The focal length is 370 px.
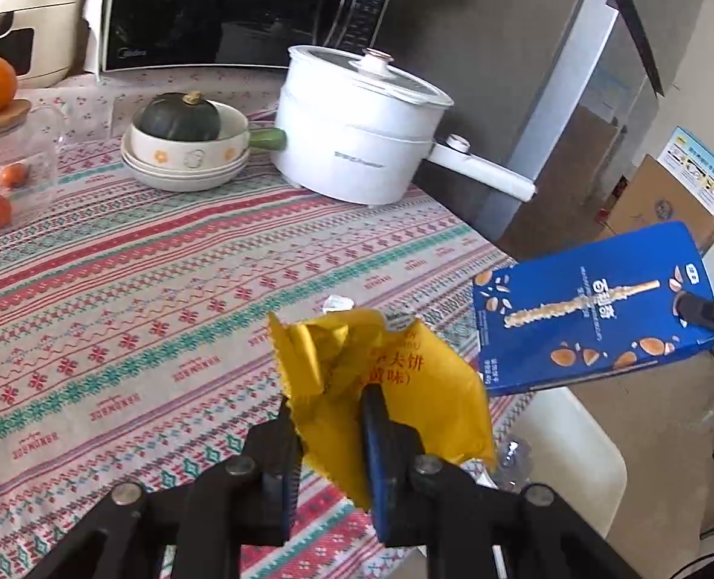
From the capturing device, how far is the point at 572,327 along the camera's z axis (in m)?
0.204

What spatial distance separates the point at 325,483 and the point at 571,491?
0.457 meters

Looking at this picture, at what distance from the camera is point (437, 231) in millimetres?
529

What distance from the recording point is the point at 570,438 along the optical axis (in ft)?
1.464

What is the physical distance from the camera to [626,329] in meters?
0.183

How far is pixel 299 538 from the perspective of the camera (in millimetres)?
193

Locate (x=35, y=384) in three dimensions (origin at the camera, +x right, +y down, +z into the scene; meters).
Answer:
(-0.233, 0.068, 0.189)

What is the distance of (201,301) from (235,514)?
266mm

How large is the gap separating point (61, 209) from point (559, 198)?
3.016 ft

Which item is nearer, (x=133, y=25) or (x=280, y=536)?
(x=280, y=536)

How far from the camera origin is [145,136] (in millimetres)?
333

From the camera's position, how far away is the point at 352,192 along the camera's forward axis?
18.35 inches

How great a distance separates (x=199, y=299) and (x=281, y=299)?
2.94 inches

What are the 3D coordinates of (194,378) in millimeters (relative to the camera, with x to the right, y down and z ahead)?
(-119, 65, 249)

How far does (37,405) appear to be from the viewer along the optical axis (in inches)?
7.07

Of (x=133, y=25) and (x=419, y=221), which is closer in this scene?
(x=133, y=25)

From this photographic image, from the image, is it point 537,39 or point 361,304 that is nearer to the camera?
point 361,304

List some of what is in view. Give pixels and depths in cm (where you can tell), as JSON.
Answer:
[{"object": "table", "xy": [107, 308], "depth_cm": 26.0}, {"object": "crumpled yellow wrapper", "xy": [385, 374]}]
